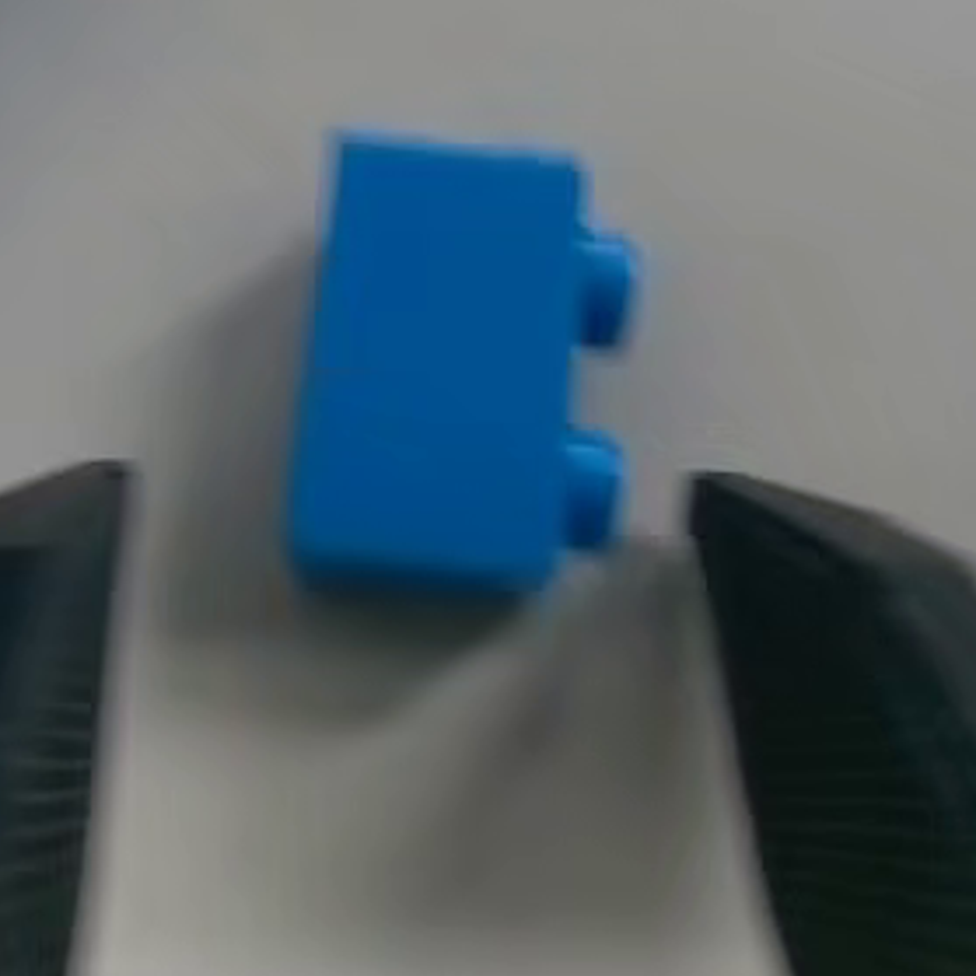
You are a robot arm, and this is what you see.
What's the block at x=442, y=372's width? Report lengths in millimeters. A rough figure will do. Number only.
19
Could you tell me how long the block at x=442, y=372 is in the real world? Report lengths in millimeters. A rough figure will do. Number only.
33
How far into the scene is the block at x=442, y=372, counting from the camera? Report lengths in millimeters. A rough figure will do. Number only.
98
